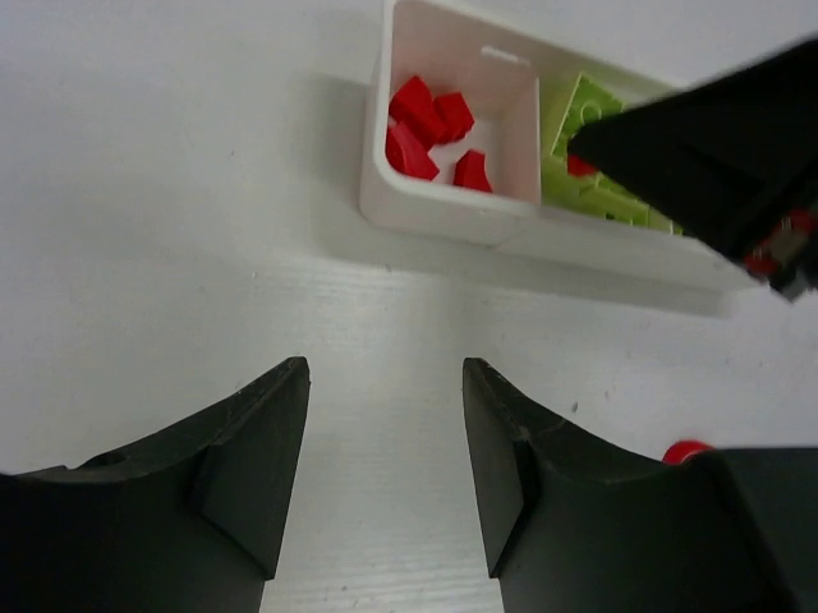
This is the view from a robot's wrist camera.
Quick one: fingertip distance to the white tray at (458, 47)?
(A) 9.5cm
(B) 17.5cm
Answer: B
From the tips of the fingers, how far forward along the approach axis is the small red lego at (469, 171)?
(A) 14.0cm
(B) 20.0cm
(C) 28.8cm
Answer: A
How far is it from the fingertips to the tiny red lego at (450, 105)?
(A) 8.3cm
(B) 35.3cm
(C) 17.1cm
Answer: C
Should the hand be moved left or right to match up with the small red lego at (469, 171)?
(A) right
(B) left
Answer: A
